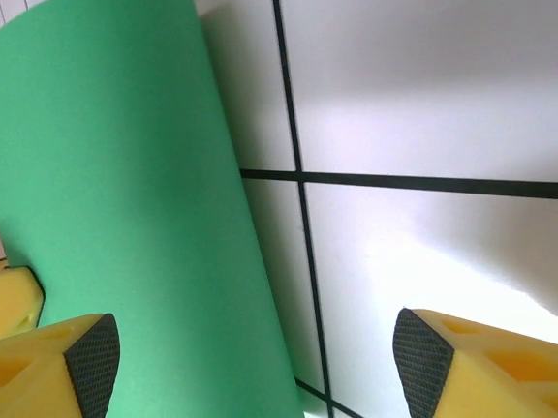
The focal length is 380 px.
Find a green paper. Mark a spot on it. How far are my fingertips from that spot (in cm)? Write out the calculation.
Where the fingertips would meet: at (256, 330), depth ≈ 9.3 cm
Green paper: at (89, 107), depth ≈ 12.7 cm
Ahead = object depth - fingertip depth = 12.7 - 9.3 = 3.4 cm
Right of the fingertips ≈ -5.5 cm
Down from the fingertips ≈ -6.2 cm
Distance = √(ahead² + right² + down²) = √(3.4² + (-5.5)² + (-6.2)²) = 9.0 cm
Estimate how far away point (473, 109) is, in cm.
9.3
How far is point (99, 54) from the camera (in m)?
0.125
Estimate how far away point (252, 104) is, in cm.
15.2
